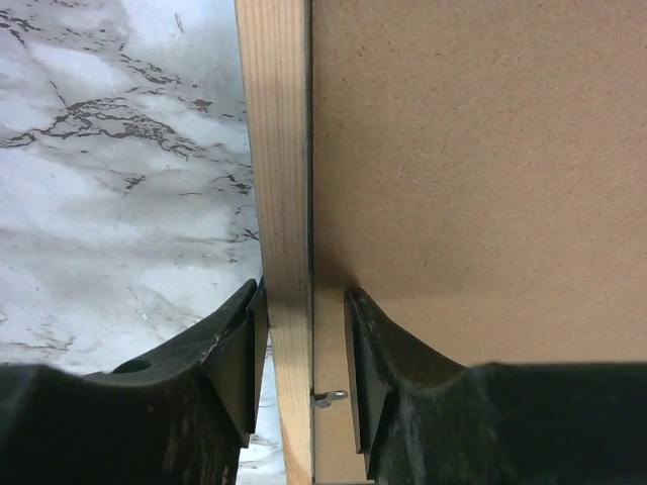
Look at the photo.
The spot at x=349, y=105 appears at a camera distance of 4 in.
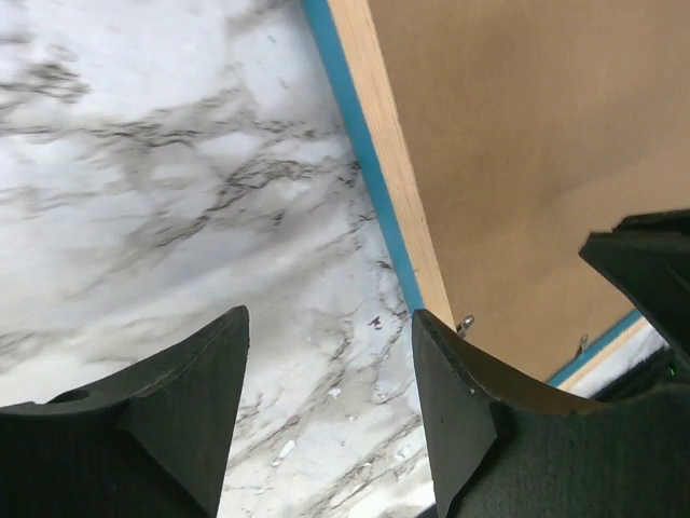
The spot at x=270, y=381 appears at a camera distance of 8 in.
